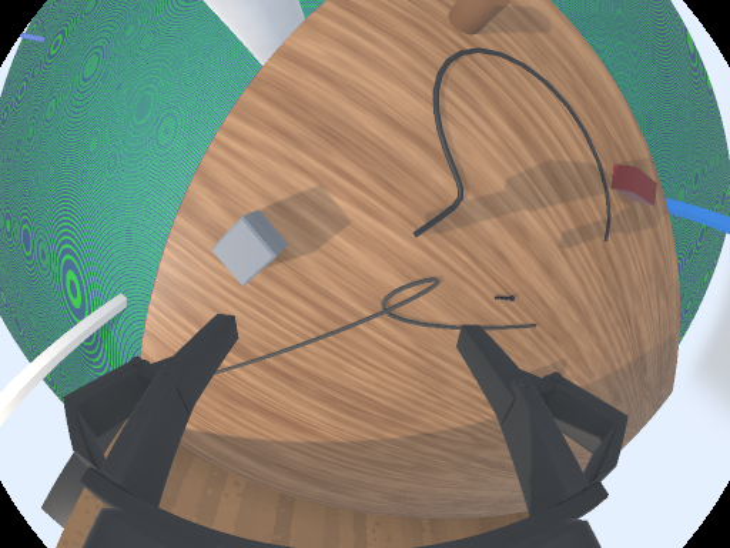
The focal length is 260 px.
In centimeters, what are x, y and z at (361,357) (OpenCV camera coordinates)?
(-0.3, 6.7, 20.2)

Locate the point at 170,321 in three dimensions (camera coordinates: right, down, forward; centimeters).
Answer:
(-17.4, 4.3, 18.5)

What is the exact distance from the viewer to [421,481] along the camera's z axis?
299mm

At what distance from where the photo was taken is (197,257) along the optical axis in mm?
167

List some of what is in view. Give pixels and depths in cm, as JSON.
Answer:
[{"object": "cylinder", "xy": [475, 14], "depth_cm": 9.3}, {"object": "cube", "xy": [250, 246], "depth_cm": 13.6}, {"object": "block", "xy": [633, 184], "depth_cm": 13.0}]

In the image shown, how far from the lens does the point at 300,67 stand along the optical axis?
126mm

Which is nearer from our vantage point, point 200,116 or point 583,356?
point 583,356

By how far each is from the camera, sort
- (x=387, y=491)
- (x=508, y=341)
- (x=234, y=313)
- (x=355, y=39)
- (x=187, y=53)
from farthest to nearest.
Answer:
(x=187, y=53) → (x=387, y=491) → (x=508, y=341) → (x=234, y=313) → (x=355, y=39)

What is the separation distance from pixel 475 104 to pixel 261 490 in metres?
0.537

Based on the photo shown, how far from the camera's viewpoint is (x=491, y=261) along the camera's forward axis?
17.8cm

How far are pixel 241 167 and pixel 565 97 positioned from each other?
0.253 m

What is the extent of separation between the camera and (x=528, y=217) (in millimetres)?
167

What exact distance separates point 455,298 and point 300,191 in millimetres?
134

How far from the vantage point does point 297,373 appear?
8.13 inches

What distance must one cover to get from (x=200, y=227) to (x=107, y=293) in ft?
5.413

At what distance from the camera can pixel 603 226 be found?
0.171 metres

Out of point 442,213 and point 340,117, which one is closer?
point 340,117

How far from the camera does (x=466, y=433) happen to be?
254 millimetres
